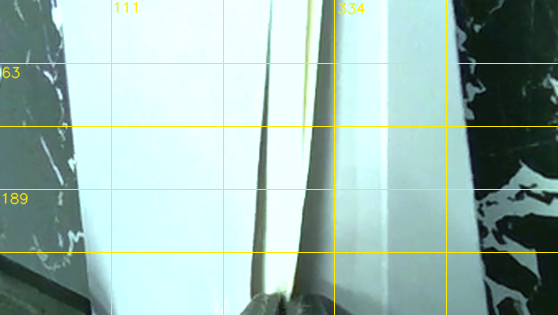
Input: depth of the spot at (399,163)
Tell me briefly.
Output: The range from the camera to the spot at (399,163) is 4.9 inches.
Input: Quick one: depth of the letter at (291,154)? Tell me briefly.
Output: From the lens, the letter at (291,154) is about 5.6 inches away.
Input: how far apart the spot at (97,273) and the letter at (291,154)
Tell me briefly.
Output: Measured in 3D, the distance from the spot at (97,273) to the letter at (291,154) is 3.7 inches.
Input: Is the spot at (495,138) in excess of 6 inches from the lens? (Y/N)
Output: N
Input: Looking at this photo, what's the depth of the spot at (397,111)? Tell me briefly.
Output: The camera is separated from the spot at (397,111) by 4.9 inches.
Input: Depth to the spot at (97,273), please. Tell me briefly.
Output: The distance from the camera to the spot at (97,273) is 8.2 inches.
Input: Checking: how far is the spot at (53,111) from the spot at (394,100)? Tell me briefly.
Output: The distance of the spot at (53,111) from the spot at (394,100) is about 5.0 inches.
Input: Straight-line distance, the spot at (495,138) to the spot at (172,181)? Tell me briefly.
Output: The spot at (172,181) lies at a distance from the spot at (495,138) of about 3.4 inches.
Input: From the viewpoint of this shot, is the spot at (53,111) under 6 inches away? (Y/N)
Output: N
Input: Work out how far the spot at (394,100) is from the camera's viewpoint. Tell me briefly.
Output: Relative to the camera, the spot at (394,100) sits at a depth of 4.9 inches.
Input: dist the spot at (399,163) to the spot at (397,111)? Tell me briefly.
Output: The spot at (399,163) and the spot at (397,111) sit about 0.4 inches from each other.
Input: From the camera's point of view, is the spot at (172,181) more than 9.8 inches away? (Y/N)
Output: N
